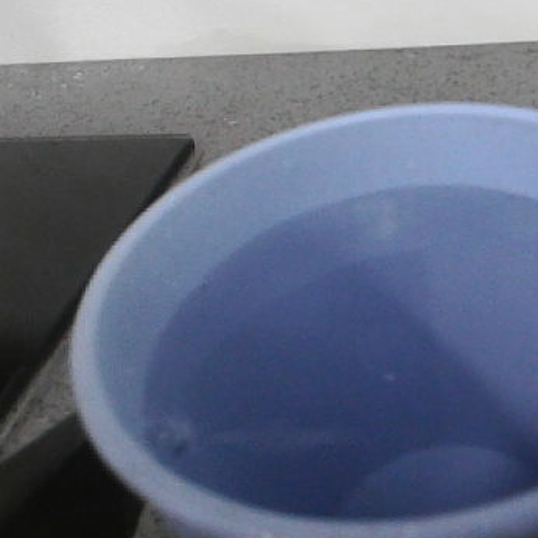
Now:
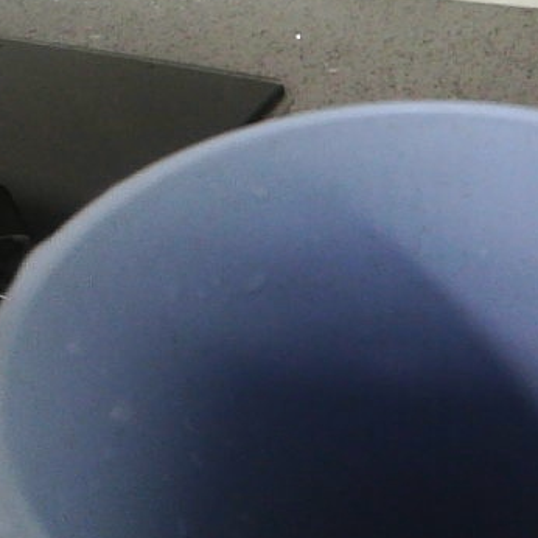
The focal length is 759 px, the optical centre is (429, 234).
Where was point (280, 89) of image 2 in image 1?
[190, 143]
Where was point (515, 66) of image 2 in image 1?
[400, 94]
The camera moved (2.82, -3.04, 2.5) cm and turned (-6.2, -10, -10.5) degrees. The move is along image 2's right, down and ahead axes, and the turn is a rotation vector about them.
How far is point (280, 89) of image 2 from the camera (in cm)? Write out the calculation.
Match in image 1: (190, 143)
Lens distortion: small
Corrected for the turn = (190, 143) rotated by (6.2, 10, 10.5) degrees = (353, 34)
Shift in x = 353 - 280 = 73 px
Pixels from centre = 353 - 429 = -76 px
Depth = (focal length × move right - pixels from centre × move ahead) / shift = (759 × 2.82 - (-76) × 2.5) / 73 = (2140.38 - (-190)) / 73 = 2330.38 / 73 = 31.9 cm
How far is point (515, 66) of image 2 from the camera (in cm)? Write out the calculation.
Match in image 1: (400, 94)
Lens distortion: small
Corrected for the turn = (400, 94) rotated by (6.2, 10, 10.5) degrees = (568, 14)
Shift in x = 568 - 515 = 53 px
Pixels from centre = 568 - 429 = 139 px
Depth = (focal length × move right - pixels from centre × move ahead) / shift = (759 × 2.82 - 139 × 2.5) / 53 = (2140.38 - 347.5) / 53 = 1792.88 / 53 = 33.8 cm
